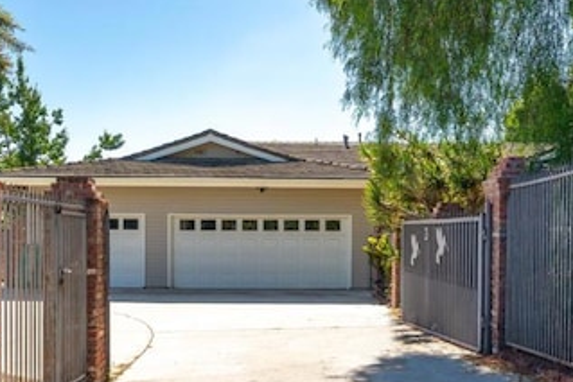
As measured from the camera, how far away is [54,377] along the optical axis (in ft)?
17.8

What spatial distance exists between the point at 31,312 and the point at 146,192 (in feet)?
43.9

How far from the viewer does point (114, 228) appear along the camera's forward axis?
18221 millimetres

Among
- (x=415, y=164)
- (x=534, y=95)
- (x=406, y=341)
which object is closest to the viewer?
(x=534, y=95)

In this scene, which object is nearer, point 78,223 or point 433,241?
point 78,223

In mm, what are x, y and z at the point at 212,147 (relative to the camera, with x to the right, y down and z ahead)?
(-2192, -1247, 19957)

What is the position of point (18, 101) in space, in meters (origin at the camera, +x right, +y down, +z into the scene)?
(-12.94, -4.27, 32.62)

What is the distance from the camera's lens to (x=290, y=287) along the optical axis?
58.8 feet

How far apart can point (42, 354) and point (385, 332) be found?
6.10m

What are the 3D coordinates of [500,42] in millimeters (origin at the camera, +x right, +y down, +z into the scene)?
(2469, -1701, 7826)

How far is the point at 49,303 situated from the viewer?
5.28m

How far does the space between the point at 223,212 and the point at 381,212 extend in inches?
249

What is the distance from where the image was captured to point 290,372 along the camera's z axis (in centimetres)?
700

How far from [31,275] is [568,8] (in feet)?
21.4

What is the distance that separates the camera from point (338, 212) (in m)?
18.1

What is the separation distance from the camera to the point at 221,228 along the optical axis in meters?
18.2

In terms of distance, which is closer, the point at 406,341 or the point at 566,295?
the point at 566,295

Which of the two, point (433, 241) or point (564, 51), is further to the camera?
point (433, 241)

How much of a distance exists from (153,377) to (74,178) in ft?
7.35

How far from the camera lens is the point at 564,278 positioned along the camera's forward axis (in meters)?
6.51

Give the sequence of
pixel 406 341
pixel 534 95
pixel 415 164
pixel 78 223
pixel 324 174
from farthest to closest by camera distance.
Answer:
1. pixel 324 174
2. pixel 415 164
3. pixel 406 341
4. pixel 534 95
5. pixel 78 223

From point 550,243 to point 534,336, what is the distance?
1.09 metres

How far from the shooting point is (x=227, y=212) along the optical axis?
18.1 m
